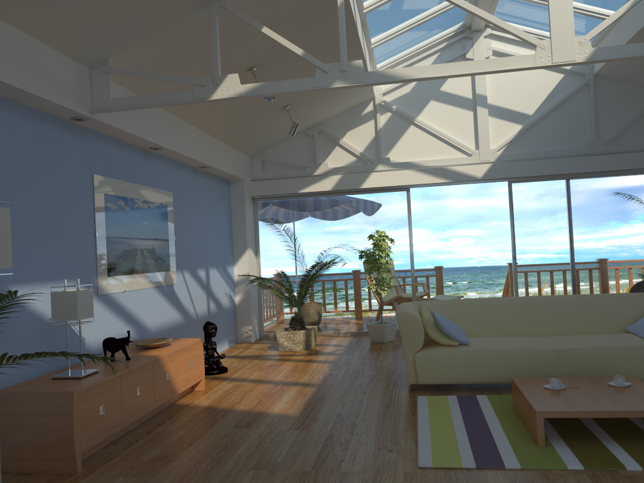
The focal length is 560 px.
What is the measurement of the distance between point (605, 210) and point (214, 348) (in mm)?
5146

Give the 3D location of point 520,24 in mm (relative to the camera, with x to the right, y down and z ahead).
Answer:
(2535, -2776, 7124)

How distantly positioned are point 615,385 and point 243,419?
246 cm

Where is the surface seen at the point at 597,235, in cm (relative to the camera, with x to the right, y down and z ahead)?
(353, -8, 714)

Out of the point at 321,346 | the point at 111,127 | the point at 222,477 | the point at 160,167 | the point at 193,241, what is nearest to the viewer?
the point at 222,477

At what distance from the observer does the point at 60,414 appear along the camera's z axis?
3.07 m

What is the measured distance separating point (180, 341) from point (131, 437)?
1.18 meters

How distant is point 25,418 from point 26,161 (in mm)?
1590

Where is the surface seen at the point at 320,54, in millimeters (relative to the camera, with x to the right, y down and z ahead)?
(-15, -1841, 5488)

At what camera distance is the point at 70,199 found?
4022mm

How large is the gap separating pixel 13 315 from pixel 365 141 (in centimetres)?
527

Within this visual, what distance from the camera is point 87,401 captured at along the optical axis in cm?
319

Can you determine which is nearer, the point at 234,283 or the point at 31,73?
the point at 31,73

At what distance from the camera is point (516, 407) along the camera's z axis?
3722mm

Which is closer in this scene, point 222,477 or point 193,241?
point 222,477

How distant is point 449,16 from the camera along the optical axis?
6.86 meters

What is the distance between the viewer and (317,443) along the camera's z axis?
3372 millimetres

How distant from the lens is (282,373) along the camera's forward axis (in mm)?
5396

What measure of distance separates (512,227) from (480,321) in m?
2.73

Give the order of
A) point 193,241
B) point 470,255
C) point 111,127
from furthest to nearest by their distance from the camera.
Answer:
1. point 470,255
2. point 193,241
3. point 111,127

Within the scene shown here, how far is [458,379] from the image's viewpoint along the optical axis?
14.2 ft

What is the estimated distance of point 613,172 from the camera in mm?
7082

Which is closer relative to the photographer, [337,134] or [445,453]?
[445,453]
